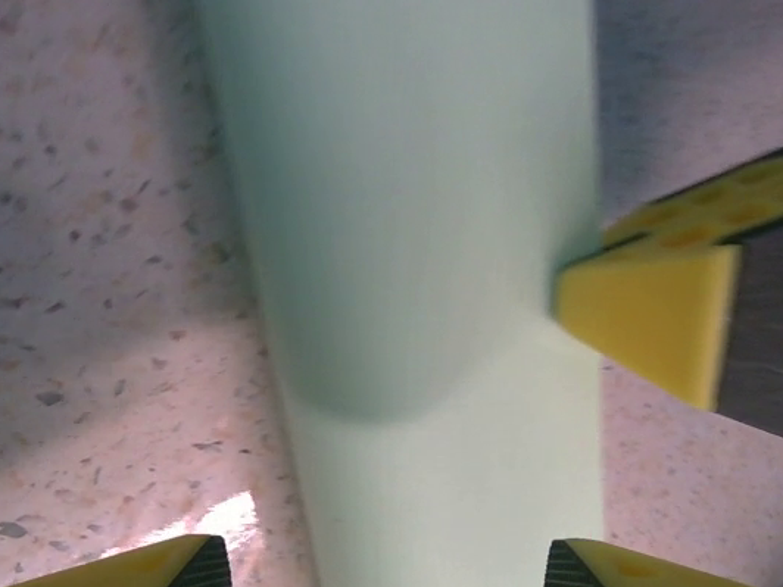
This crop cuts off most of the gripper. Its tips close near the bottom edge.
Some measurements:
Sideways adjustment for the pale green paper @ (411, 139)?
Looks like 0.004m right.

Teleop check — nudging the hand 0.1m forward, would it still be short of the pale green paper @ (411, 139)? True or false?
False

